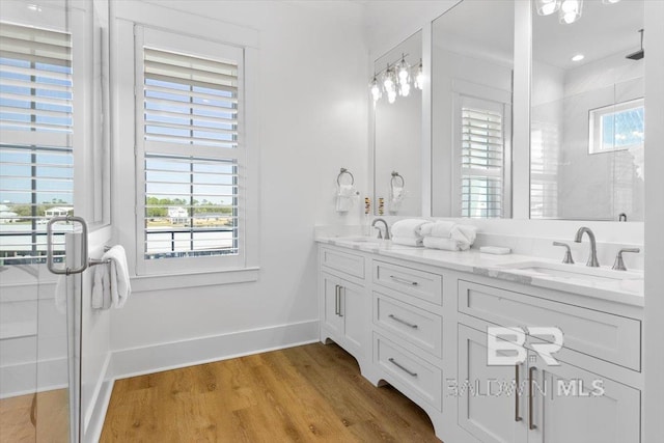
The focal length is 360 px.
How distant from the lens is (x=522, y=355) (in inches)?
51.1

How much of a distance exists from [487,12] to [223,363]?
2860mm

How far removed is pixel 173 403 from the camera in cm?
204

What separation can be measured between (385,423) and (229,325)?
1374 millimetres

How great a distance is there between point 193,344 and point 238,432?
96cm

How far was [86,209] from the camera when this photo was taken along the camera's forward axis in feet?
5.41

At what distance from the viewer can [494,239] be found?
2.05 metres

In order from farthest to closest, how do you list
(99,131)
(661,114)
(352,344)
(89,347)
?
(352,344), (99,131), (89,347), (661,114)

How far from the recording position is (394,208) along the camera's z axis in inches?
115

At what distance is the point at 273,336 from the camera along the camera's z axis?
9.27 ft

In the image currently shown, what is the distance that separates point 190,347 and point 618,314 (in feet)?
8.11

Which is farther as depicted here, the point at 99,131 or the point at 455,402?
the point at 99,131

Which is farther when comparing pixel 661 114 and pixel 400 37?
pixel 400 37

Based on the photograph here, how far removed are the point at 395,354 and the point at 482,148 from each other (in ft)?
4.34

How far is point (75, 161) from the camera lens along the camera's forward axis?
4.31 feet

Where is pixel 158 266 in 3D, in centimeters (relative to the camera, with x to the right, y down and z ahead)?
(-120, 31, 246)

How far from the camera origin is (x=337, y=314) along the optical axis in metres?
2.66

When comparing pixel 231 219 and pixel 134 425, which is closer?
pixel 134 425

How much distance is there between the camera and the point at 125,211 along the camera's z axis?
7.68ft

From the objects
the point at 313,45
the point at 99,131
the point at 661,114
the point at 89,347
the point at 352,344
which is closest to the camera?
the point at 661,114

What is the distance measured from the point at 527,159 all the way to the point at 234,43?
84.6 inches

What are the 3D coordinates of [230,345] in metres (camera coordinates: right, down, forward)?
(-0.76, 0.93, 2.67)

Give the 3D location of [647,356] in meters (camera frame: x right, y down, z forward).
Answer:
(0.59, 0.25, 0.67)
